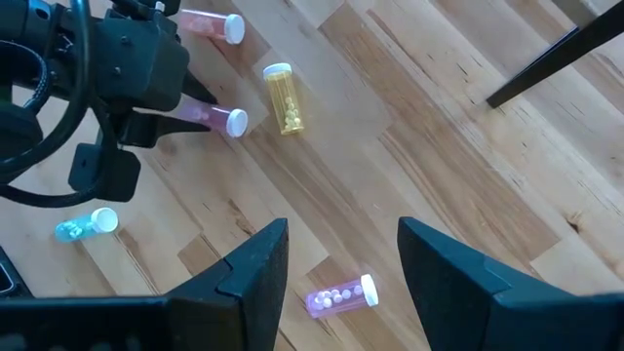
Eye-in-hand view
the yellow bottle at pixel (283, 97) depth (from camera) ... 31 cm.
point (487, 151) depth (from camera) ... 28 cm.
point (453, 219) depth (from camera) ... 29 cm.
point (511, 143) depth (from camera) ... 28 cm.
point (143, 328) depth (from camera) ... 3 cm.
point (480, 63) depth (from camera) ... 28 cm.
